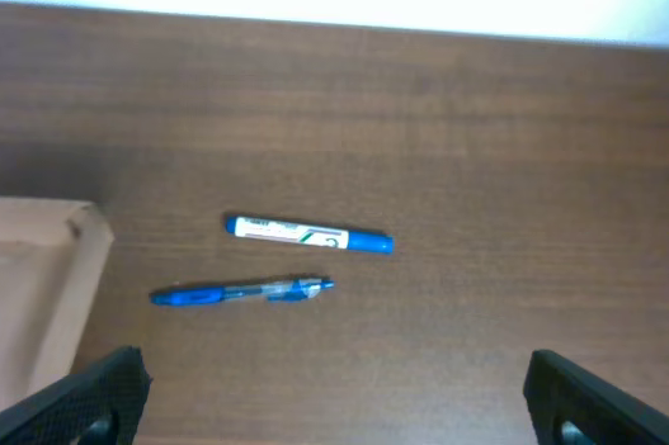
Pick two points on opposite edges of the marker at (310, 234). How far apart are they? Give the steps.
Physical span ≈ 14.0 cm
Opposite edges: (226, 224), (392, 245)
Span in pixels = √((392 − 226)² + (245 − 224)²) = 167 px
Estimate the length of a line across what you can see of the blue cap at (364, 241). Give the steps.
Physical span ≈ 3.8 cm
Opposite edges: (349, 239), (393, 245)
Span in pixels = √((393 − 349)² + (245 − 239)²) = 44 px
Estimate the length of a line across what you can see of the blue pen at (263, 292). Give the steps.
Physical span ≈ 14.1 cm
Opposite edges: (153, 301), (331, 287)
Span in pixels = √((331 − 153)² + (301 − 287)²) = 179 px
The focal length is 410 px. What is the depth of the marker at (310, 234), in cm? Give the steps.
Depth = focal length × physical span / span in pixels = 410 × 14.0 / 167 = 34.4 cm
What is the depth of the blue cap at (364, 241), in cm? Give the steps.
Depth = focal length × physical span / span in pixels = 410 × 3.8 / 44 = 35.4 cm
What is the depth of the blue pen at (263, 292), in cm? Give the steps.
Depth = focal length × physical span / span in pixels = 410 × 14.1 / 179 = 32.3 cm
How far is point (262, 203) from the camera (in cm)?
36.2
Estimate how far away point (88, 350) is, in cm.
31.3
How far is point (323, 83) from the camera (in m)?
0.405
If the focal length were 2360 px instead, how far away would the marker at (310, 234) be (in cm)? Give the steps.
Depth = focal length × physical span / span in pixels = 2360 × 14.0 / 167 = 197.8 cm
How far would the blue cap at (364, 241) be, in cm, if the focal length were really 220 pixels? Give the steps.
Depth = focal length × physical span / span in pixels = 220 × 3.8 / 44 = 19.0 cm
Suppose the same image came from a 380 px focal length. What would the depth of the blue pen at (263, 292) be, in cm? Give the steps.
Depth = focal length × physical span / span in pixels = 380 × 14.1 / 179 = 29.9 cm
